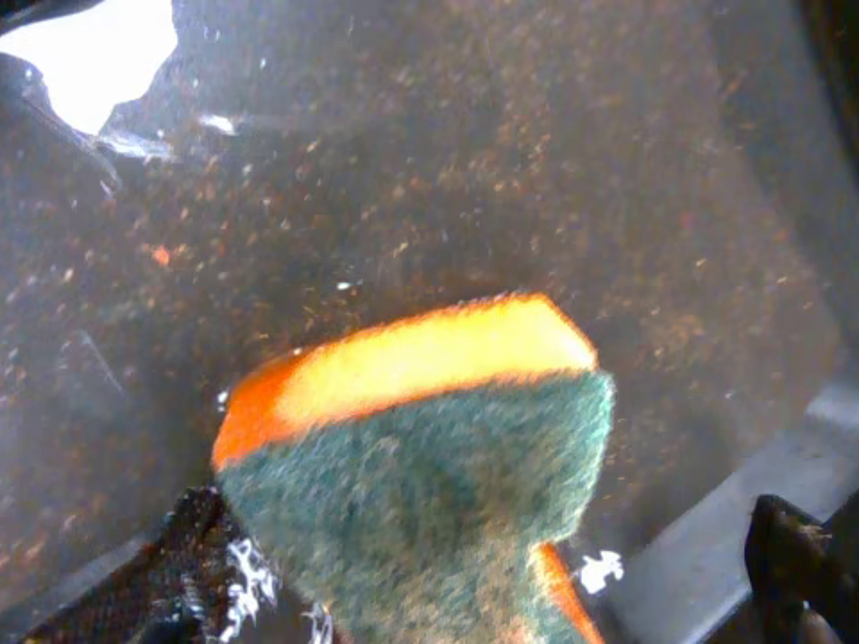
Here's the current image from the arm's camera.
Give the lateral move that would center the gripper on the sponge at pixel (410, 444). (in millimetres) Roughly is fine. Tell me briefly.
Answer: Just about 9 millimetres to the left.
